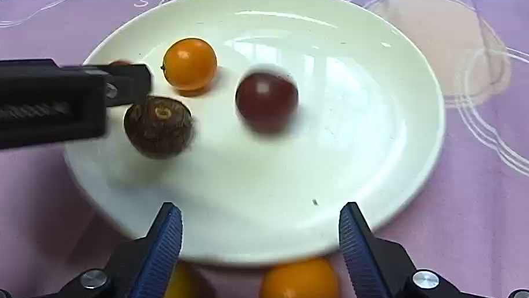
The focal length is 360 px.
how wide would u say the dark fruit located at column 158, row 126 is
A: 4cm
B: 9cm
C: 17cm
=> A
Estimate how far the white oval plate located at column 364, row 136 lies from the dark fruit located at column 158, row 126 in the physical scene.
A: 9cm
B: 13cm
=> B
